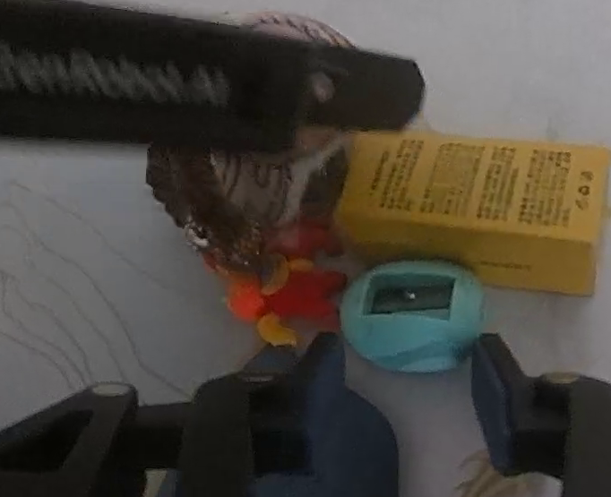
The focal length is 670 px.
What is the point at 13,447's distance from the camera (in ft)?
0.26

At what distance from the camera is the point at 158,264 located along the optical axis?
0.24m

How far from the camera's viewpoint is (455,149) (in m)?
0.18

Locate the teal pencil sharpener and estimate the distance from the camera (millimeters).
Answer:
[413, 316], 168 millimeters

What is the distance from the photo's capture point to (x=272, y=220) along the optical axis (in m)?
0.18

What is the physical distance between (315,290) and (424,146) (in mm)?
52

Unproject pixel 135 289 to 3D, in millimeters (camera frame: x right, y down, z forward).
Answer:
(-62, 15, 238)

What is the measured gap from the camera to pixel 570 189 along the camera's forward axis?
0.528ft

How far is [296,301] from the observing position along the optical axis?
19.7 centimetres

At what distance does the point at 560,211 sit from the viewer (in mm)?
159

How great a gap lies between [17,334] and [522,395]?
0.21 metres

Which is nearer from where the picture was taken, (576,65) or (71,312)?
(576,65)

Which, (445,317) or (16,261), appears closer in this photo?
(445,317)

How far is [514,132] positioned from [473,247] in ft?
0.21

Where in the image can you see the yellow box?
(480, 204)

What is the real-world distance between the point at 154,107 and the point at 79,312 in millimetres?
176

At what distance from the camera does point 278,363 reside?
0.20m

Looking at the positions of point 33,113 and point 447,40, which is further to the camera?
point 447,40

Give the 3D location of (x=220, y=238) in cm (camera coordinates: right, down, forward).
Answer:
(-2.3, -0.2, 17.7)
